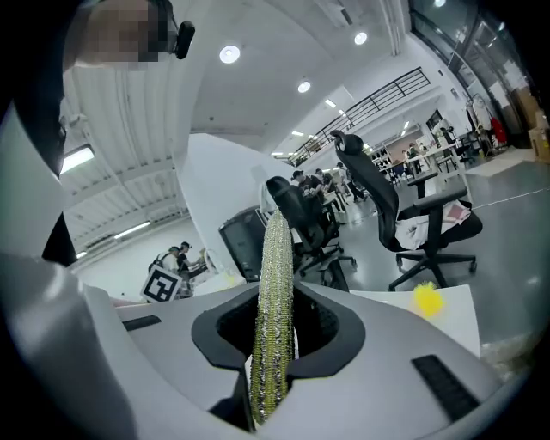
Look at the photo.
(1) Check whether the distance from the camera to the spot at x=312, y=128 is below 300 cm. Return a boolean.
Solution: False
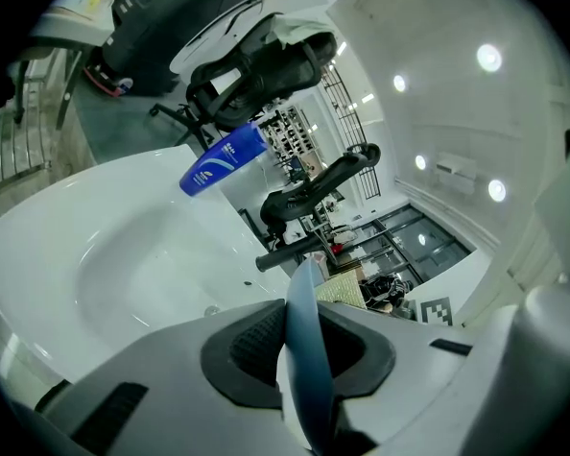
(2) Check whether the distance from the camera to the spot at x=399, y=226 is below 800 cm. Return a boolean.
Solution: True
